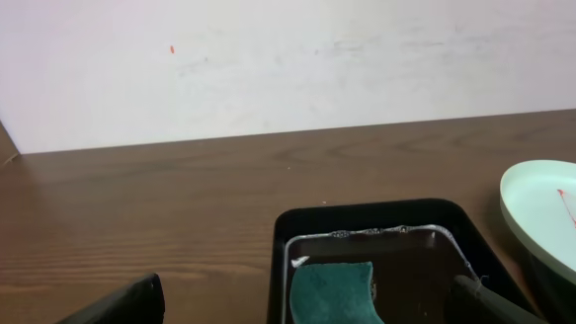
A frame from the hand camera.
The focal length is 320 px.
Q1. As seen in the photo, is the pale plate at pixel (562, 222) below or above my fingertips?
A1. above

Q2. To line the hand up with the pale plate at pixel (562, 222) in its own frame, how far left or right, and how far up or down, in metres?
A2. right 0.247 metres; down 0.099 metres

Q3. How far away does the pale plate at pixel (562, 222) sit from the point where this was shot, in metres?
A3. approximately 0.304 metres

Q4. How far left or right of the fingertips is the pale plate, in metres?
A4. right 0.247 metres

